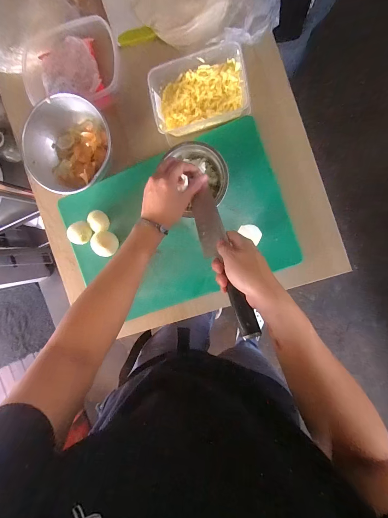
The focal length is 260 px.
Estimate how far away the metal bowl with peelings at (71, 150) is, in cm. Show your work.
Endpoints: (66, 93), (66, 195)
True span: about 20.7 cm
Span in pixels = 195 - 93 = 102 px
Distance = focal length * true span / span in pixels = 260 * 20.7 / 102 = 52.8 cm
